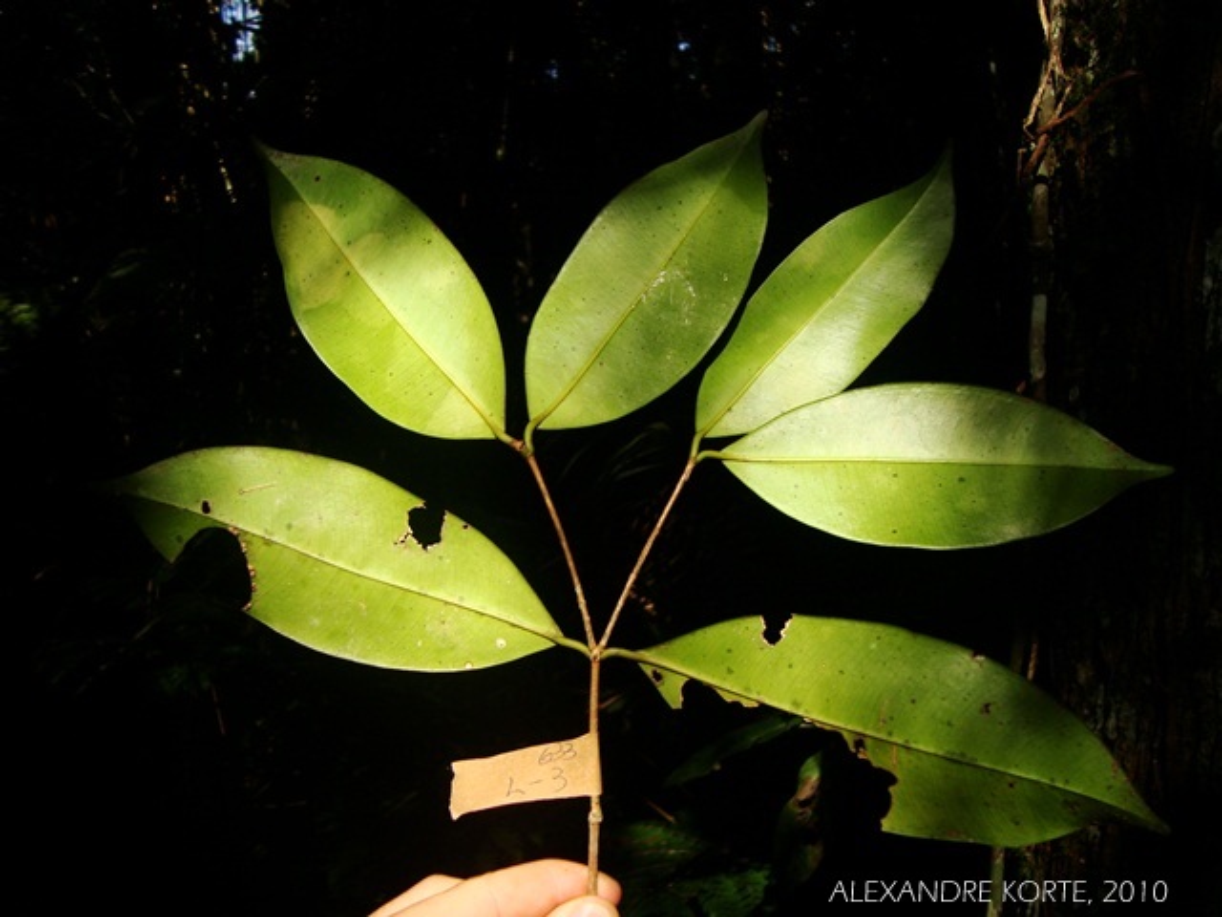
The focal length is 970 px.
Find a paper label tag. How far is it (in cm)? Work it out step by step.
Position in the image: (527, 776)
Edges: (451, 791), (596, 763)
Size in pixels = √((596 − 451)² + (791 − 763)²) = 148 px
Real size ≈ 2.6 cm
Depth = focal length × real size / size in pixels = 970 × 2.6 / 148 = 17.0 cm
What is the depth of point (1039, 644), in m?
0.205
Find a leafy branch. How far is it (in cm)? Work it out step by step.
Position in the image: (753, 423)
Edges: (302, 331), (1158, 820)
Size in pixels = √((1158 − 302)² + (820 − 331)²) = 986 px
Real size ≈ 18.6 cm
Depth = focal length × real size / size in pixels = 970 × 18.6 / 986 = 18.3 cm
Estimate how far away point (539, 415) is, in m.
0.188
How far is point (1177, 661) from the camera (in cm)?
18.8
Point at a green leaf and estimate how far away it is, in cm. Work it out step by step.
Position in the image: (921, 725)
Edges: (615, 652), (1161, 824)
Size in pixels = √((1161 − 615)² + (824 − 652)²) = 572 px
Real size ≈ 9.9 cm
Depth = focal length × real size / size in pixels = 970 × 9.9 / 572 = 16.8 cm
